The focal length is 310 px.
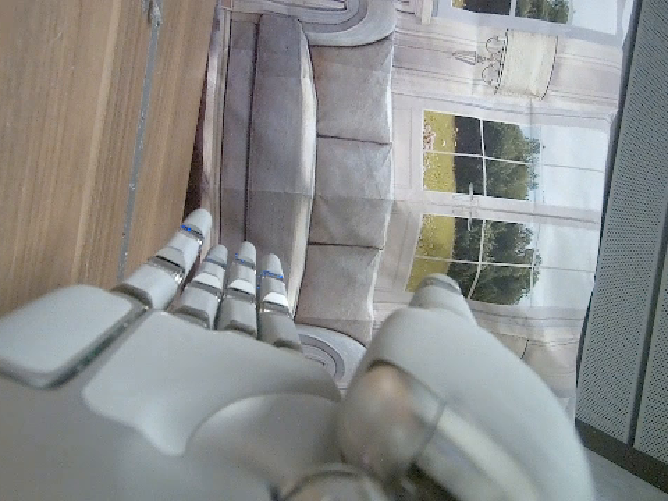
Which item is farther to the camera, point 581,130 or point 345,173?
point 581,130

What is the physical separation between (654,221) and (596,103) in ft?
2.649

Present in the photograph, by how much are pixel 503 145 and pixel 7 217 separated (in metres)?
0.767

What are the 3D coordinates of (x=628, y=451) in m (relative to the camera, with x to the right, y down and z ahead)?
(1.044, 0.672, 1.241)

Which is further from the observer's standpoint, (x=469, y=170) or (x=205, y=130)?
(x=469, y=170)

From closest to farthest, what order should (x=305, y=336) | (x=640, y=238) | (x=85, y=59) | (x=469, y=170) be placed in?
(x=85, y=59) → (x=305, y=336) → (x=469, y=170) → (x=640, y=238)

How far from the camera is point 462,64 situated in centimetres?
67.7

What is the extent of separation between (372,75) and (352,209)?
248mm

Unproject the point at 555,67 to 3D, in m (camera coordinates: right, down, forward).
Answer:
(0.453, -0.351, 0.722)

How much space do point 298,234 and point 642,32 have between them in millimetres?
1681

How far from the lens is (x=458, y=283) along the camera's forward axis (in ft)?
2.157

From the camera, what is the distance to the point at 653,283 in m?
1.239

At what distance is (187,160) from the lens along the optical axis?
1.649 ft

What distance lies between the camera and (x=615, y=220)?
1367 millimetres

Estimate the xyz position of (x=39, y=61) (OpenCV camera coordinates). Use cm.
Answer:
(-15.1, -9.0, 14.3)

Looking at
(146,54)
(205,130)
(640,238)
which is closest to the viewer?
(146,54)

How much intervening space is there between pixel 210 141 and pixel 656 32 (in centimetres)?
176.0

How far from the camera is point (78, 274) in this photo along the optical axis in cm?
21.0

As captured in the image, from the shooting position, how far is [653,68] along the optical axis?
4.498 ft

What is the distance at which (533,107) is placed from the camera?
28.26 inches

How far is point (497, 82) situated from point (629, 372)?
1.171m

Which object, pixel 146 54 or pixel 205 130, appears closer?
pixel 146 54

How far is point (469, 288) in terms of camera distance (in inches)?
26.20
